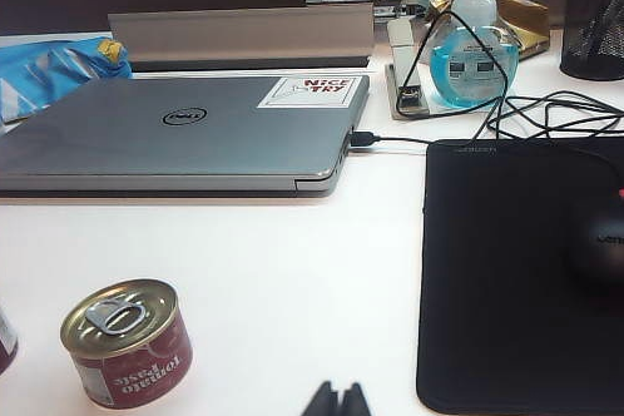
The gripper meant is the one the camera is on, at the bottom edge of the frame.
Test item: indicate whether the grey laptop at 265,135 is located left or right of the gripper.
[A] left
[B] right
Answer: [A] left
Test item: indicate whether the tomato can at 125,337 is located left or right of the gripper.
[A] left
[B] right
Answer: [A] left
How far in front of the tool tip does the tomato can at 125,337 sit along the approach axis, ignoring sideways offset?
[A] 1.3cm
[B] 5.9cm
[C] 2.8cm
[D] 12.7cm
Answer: [D] 12.7cm
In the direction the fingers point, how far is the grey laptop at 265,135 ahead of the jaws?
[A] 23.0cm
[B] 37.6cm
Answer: [B] 37.6cm
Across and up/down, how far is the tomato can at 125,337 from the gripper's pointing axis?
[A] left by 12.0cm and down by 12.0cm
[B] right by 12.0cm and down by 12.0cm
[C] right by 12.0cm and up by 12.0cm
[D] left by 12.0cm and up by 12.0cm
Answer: [A] left by 12.0cm and down by 12.0cm
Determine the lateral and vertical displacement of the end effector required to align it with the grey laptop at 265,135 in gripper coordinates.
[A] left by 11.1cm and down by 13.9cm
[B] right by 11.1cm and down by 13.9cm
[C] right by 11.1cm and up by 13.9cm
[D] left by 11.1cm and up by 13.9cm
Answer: [A] left by 11.1cm and down by 13.9cm
